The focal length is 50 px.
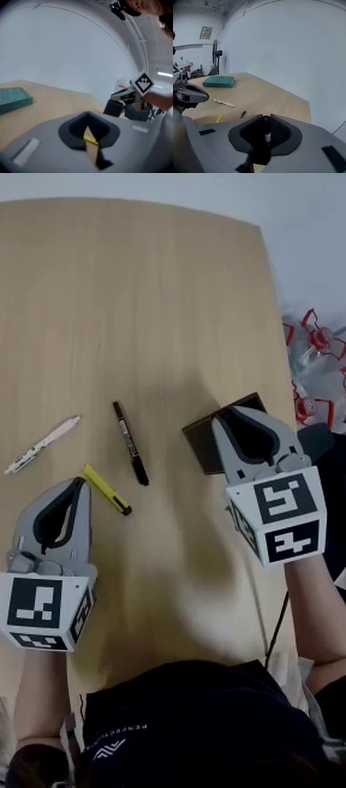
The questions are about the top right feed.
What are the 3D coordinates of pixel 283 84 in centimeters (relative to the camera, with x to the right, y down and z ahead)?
(27.7, -2.1, 58.7)

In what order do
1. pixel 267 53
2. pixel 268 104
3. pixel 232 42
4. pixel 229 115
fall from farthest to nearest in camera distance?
pixel 232 42 → pixel 267 53 → pixel 268 104 → pixel 229 115

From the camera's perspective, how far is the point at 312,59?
1.122 feet

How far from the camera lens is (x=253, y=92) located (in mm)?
422

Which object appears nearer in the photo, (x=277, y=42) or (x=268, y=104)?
(x=268, y=104)

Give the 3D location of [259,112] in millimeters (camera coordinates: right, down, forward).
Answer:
(-4, 132, 267)

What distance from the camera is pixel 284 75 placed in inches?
22.09

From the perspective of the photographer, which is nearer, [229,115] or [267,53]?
[229,115]

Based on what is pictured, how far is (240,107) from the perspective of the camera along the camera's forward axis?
0.27 m

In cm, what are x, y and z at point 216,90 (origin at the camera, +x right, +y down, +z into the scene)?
(-31.2, 2.5, 35.5)

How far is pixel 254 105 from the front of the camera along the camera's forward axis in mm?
304

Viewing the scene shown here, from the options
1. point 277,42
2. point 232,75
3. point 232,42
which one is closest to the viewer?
point 277,42

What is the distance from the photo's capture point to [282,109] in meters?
0.30

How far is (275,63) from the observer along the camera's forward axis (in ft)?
1.94

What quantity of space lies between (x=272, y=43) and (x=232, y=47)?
3.484 feet

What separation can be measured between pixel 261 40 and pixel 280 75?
22.08 inches

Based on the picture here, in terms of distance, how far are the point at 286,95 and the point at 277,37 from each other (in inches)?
25.81

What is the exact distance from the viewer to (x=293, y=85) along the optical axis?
516 mm

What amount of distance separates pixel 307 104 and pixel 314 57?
1.474 feet

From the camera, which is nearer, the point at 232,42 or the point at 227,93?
the point at 227,93

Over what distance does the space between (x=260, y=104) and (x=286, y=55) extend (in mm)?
541

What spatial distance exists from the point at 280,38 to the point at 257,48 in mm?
355

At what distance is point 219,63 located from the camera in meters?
1.98
